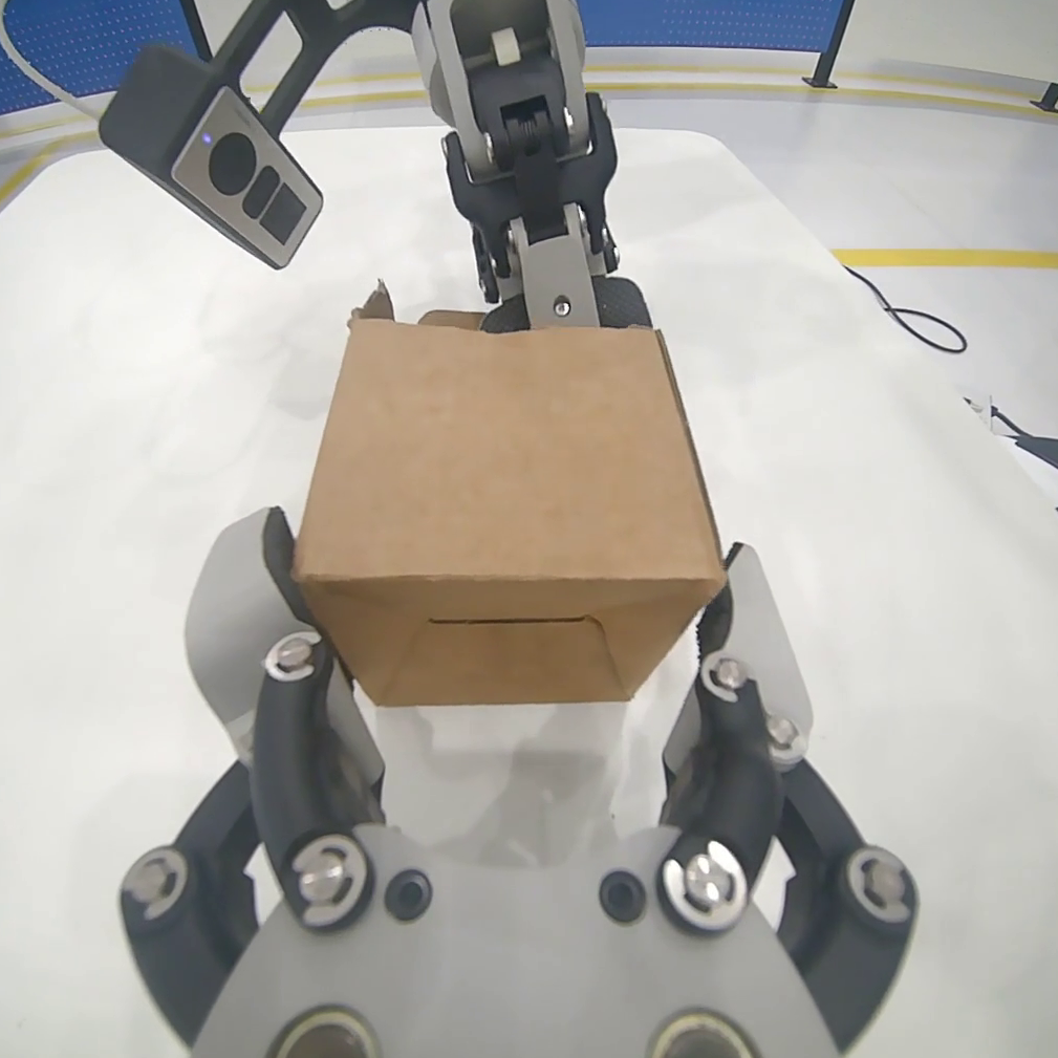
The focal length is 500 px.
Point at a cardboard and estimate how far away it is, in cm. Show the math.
Location: (508, 532)
Edges: (312, 483), (720, 552)
Span in pixels = √((720 - 312)² + (552 - 483)²) = 414 px
Physical span ≈ 8.3 cm
Depth = focal length · physical span / span in pixels = 500 · 8.3 / 414 = 10.0 cm
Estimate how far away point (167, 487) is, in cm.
20.2
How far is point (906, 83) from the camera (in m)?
2.394
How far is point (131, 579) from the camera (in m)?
0.178
